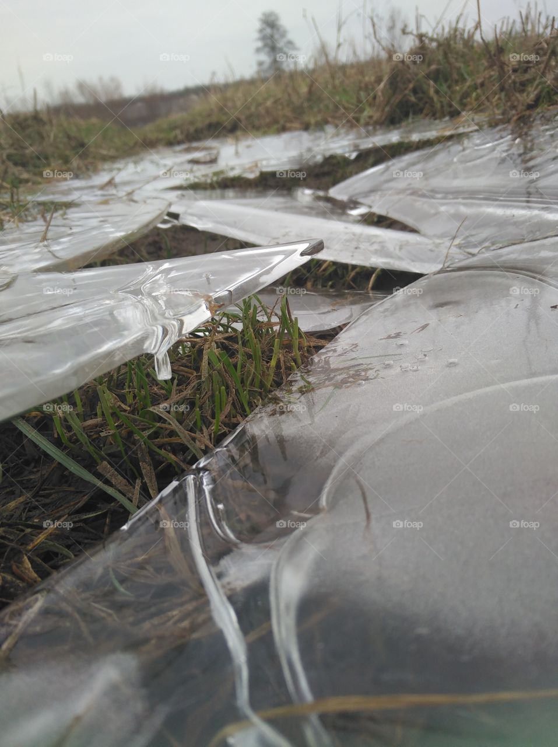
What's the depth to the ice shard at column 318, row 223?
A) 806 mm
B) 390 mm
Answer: A
